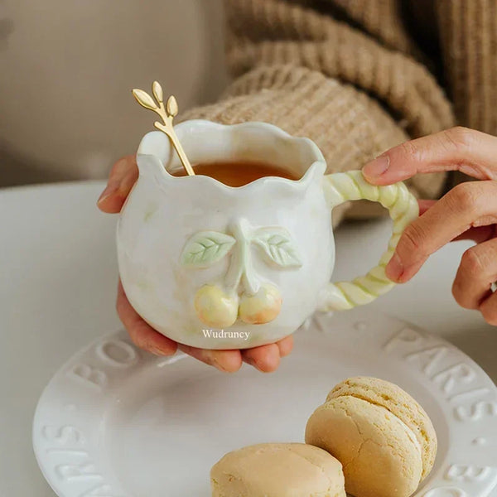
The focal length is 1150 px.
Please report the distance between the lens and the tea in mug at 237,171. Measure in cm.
Approximately 55.8cm.
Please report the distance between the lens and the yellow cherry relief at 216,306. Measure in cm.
Approximately 49.2cm.
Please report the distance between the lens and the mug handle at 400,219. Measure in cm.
Approximately 54.5cm.
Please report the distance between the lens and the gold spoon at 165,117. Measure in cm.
Approximately 53.6cm.
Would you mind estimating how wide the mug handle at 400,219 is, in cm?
It measures about 3.6cm.
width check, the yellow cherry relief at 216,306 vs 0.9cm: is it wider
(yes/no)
Yes
